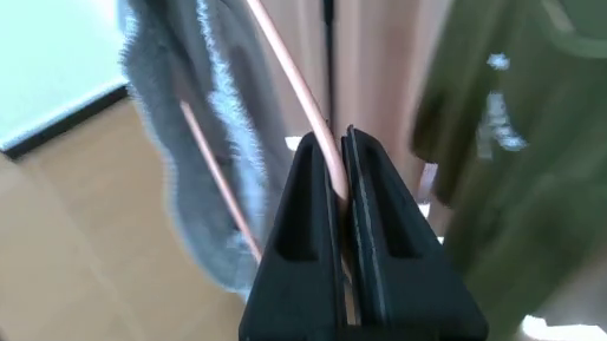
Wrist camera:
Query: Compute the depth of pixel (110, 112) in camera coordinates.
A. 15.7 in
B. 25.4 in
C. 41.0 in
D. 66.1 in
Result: D
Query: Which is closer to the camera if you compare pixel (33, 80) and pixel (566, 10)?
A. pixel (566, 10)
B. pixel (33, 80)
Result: A
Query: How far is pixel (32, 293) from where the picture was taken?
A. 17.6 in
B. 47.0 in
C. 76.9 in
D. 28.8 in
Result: B
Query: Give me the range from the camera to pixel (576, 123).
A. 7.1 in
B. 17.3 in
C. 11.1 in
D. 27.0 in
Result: C
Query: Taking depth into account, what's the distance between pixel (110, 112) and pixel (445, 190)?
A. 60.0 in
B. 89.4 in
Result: A
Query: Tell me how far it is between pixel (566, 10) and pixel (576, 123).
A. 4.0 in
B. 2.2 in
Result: A
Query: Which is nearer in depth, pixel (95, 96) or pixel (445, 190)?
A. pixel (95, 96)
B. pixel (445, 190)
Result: B
